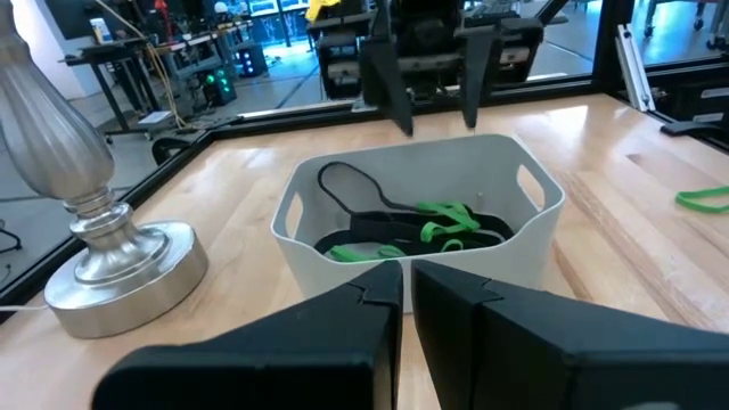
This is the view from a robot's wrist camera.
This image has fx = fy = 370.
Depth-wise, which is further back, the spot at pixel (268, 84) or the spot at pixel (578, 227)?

The more distant is the spot at pixel (268, 84).

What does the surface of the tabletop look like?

It has a light wood grain made up of strips in slightly different shades.

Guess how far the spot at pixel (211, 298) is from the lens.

Around 31.5 cm.

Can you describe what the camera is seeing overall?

A pale plastic container holding black and green straps sits on a wooden tabletop, with dark gripper jaws in the foreground and another gripper above it. A shiny silver base stands on the left, and a room with desks and equipment is visible behind.

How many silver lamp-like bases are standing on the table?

Just one

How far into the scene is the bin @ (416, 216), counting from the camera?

Its depth is about 33.3 cm.

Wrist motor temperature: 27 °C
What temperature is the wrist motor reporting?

27 °C

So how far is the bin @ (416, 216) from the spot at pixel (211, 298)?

19.2 cm

